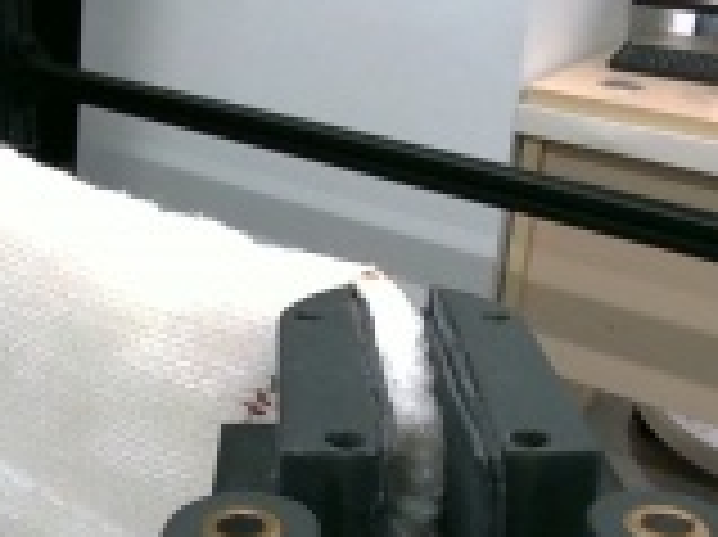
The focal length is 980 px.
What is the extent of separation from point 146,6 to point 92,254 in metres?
1.55

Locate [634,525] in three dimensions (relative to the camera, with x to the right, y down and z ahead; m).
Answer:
(0.020, 0.019, 0.072)

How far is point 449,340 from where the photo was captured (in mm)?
99

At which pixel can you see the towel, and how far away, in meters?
(47, 421), 0.150 meters

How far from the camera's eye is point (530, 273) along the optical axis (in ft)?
4.71

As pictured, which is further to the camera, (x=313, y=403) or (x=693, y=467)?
(x=693, y=467)

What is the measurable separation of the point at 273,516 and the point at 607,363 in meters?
1.39

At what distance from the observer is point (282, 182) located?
1577mm

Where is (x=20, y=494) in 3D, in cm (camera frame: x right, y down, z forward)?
(-5.5, 3.7, 15.6)

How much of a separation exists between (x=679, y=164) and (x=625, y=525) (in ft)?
3.96

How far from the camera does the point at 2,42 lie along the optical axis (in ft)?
4.52

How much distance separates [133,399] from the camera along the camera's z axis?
140mm

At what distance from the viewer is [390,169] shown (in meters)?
1.11

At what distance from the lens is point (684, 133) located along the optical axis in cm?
120.9

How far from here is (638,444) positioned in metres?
1.83

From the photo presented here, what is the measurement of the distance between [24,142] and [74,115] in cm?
8.6

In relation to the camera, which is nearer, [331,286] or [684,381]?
[331,286]
